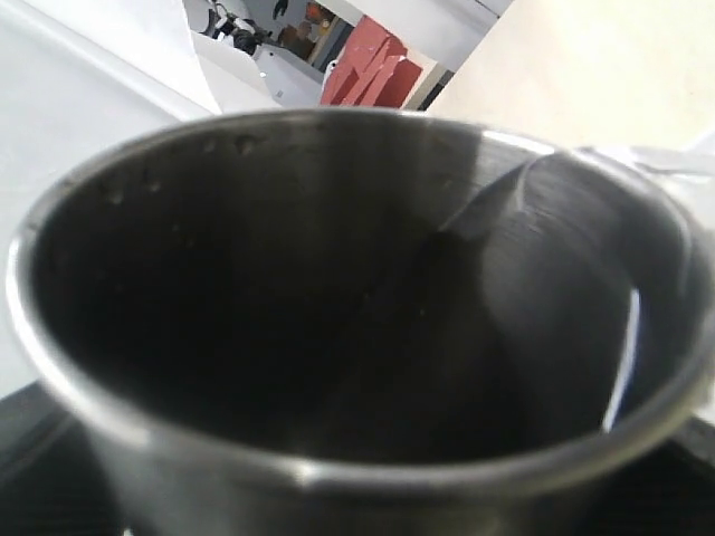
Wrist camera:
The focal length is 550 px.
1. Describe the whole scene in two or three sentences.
The open mouth of a dark, shiny round container takes up most of the view, with light glinting off its rim. Behind it are white and pale tan surfaces, seen at a tilt. A red object and some dark clutter appear near the top.
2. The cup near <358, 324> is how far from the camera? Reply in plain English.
The depth at the cup near <358, 324> is 14.8 cm.
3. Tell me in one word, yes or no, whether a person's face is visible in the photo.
No
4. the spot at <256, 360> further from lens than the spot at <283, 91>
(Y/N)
N
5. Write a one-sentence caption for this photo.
A dark, round-rimmed container fills the view, with pale surfaces and a red object behind it.
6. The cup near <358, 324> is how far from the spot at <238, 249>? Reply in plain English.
The spot at <238, 249> and the cup near <358, 324> sit about 3.9 cm from each other.
